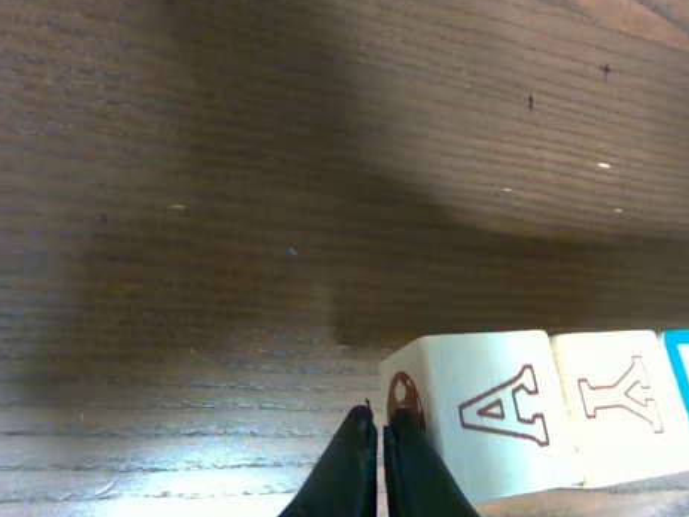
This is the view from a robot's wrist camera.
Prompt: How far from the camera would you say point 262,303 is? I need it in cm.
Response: 13.4 centimeters, roughly.

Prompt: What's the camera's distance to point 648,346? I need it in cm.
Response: Roughly 10.6 centimeters.

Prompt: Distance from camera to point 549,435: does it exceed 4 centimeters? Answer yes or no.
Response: Yes

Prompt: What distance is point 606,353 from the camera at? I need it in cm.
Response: It's about 10.3 centimeters away.

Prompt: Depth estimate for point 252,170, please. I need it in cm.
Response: Its depth is about 13.3 centimeters.

